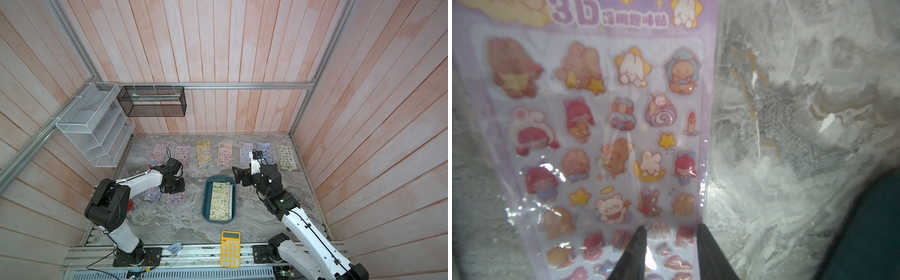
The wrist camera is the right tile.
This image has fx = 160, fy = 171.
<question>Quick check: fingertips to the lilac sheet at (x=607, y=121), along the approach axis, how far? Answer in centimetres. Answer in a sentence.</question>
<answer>The axial distance from the jaws to the lilac sheet at (x=607, y=121) is 0.9 centimetres.</answer>
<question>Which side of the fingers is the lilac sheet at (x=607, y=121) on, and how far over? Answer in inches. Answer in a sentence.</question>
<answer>For the fingers to line up with the lilac sheet at (x=607, y=121), the hand should shift 1.2 inches left.</answer>
